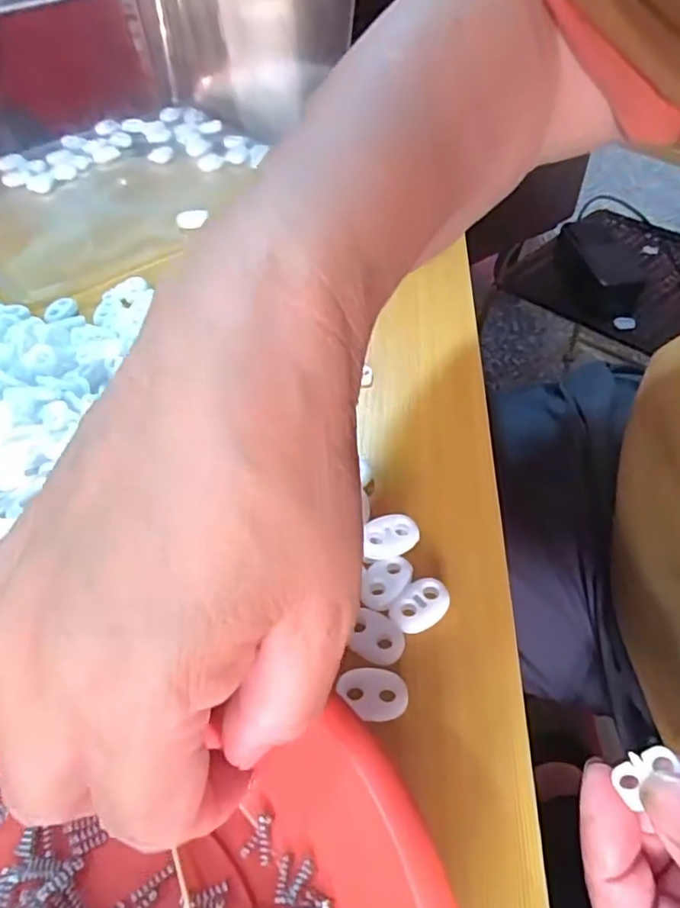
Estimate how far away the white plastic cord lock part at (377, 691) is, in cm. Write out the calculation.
Endpoints: (336, 692), (408, 692)
True size ≈ 2.2 cm
Apparent size = 408 - 336 = 72 px
Focal length ≈ 570 px
Depth = focal length * true size / apparent size = 570 * 2.2 / 72 = 17.4 cm
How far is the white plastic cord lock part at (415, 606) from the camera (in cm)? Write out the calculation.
Endpoints: (442, 584), (399, 628)
True size ≈ 2.1 cm
Apparent size = sqrt((442 - 399)^2 + (628 - 584)^2) = 62 px
Depth = focal length * true size / apparent size = 570 * 2.1 / 62 = 19.3 cm
